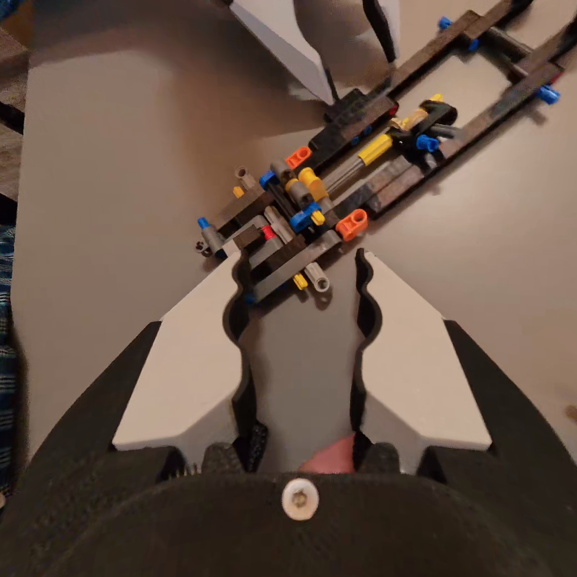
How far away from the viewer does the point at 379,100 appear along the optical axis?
0.505 ft

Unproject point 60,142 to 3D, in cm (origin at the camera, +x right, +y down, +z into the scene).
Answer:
(-16.2, -10.5, 23.1)

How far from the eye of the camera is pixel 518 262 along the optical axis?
131 millimetres

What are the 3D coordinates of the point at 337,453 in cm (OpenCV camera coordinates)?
(2.2, 7.4, 14.1)

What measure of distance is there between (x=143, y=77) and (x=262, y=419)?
23.4 cm

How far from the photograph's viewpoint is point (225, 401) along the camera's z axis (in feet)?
0.228

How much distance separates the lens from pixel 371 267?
11.5 cm

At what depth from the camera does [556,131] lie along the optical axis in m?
0.134

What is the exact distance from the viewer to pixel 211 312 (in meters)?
0.096

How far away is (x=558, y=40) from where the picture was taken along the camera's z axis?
133mm

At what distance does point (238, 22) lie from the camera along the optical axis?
0.199 meters

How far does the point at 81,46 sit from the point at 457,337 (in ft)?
1.057

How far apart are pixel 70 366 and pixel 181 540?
0.190m

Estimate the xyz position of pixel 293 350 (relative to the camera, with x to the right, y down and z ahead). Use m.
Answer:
(0.003, 0.031, 0.156)

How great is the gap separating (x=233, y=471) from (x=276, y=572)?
0.017m

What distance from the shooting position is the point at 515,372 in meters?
0.126

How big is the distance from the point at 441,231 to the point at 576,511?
0.379 feet

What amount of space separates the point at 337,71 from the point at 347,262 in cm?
11.0
